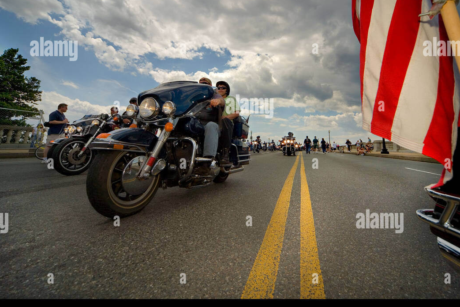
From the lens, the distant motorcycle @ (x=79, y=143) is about 3.39 metres away.
